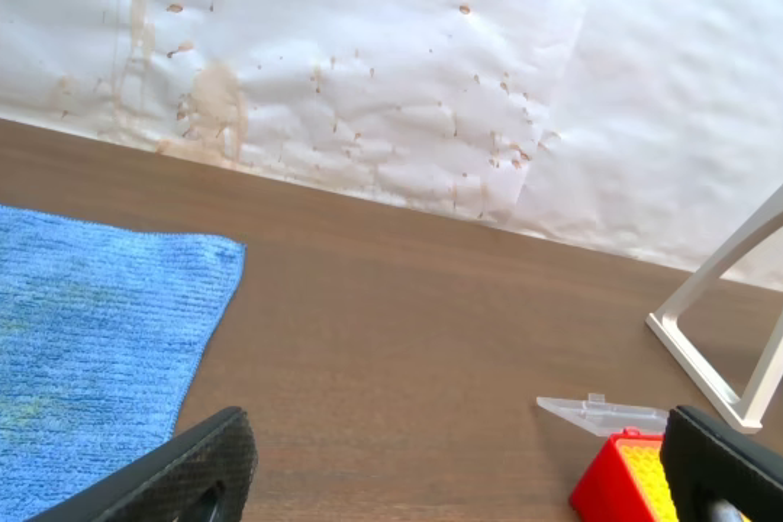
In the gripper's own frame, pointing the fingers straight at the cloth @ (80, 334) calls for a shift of 9.6 inches to the left and 3.9 inches down.
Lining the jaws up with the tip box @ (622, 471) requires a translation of 3.8 inches to the right and 6.5 inches down.
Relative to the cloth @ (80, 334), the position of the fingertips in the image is lower.
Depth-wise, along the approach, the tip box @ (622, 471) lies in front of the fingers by 5.2 inches.
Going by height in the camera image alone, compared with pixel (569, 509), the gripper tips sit higher.
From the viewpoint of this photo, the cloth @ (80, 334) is 11.6 inches away.
